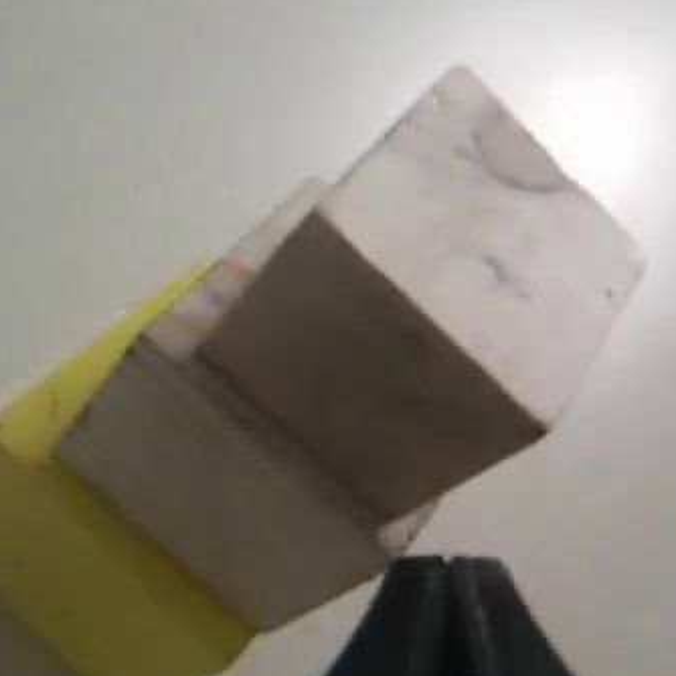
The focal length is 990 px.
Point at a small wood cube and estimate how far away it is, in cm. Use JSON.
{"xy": [419, 330], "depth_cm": 11.5}
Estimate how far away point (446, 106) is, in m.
0.129
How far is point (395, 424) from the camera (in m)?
0.128
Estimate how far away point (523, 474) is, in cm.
43.1
